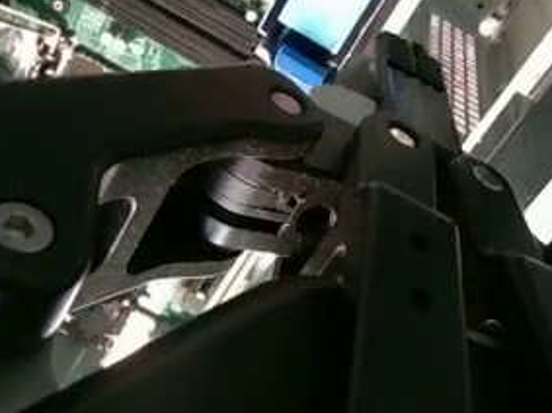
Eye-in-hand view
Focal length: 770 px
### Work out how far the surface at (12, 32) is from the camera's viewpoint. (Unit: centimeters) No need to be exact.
41

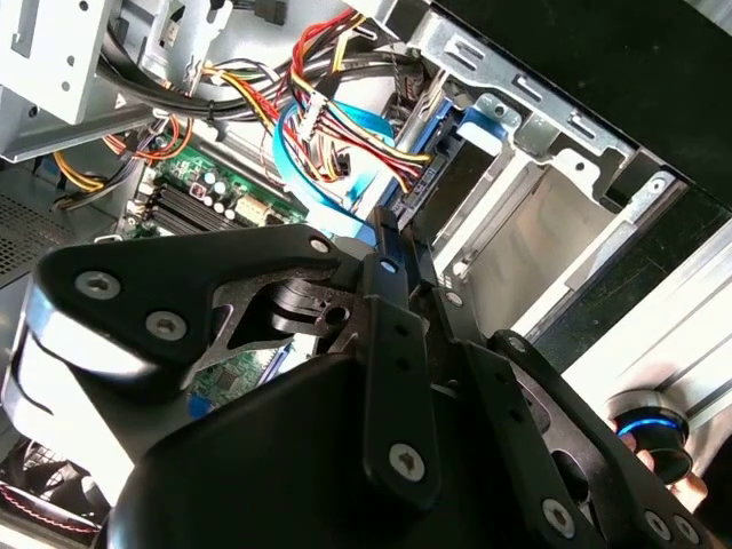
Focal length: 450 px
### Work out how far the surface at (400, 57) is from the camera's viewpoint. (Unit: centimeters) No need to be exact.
25

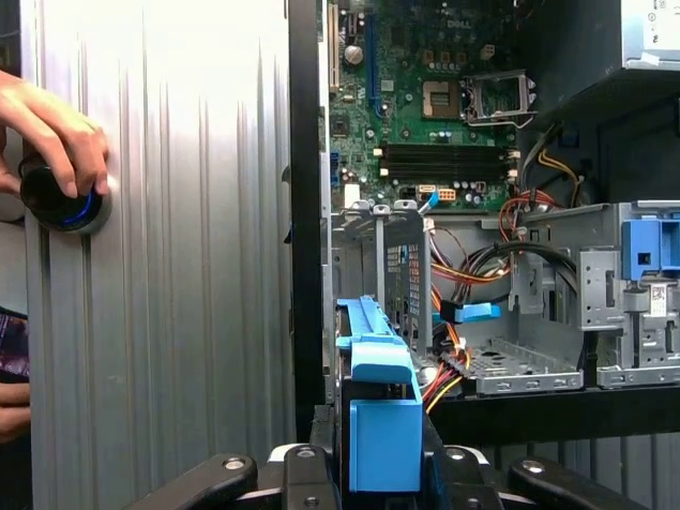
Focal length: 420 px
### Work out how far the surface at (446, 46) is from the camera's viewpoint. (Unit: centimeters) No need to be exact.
46

